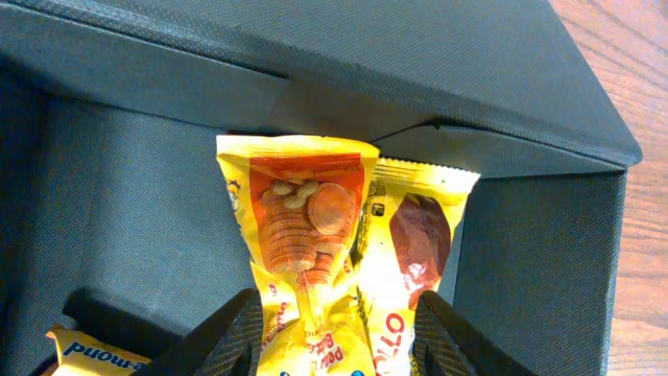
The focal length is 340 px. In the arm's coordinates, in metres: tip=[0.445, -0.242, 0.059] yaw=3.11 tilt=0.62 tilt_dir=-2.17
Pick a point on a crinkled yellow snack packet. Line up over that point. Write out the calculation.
Crinkled yellow snack packet: pixel (89, 356)
Going straight down, the gripper lands at: (310, 290)
Offset right in the image ≈ -0.069 m
Offset up in the image ≈ -0.022 m
Image right, in the arm's axes = (cos(yaw), sin(yaw)) = (cos(3.11), sin(3.11)) = (-1.000, 0.032)
Image up, in the arm's axes = (-sin(yaw), cos(yaw)) = (-0.032, -1.000)
Move = offset right × image right + offset up × image up = -0.069 × (-1.000, 0.032) + (-0.022) × (-0.032, -1.000) = (0.070, 0.020) m
Goal = tip + move = (0.445, -0.242) + (0.070, 0.020) = (0.515, -0.222) m
Distance to move = √(0.070² + 0.020²) = 0.073 m
Lined up to begin with (within 0.02 m)? 0.073 ≥ 0.02, so no
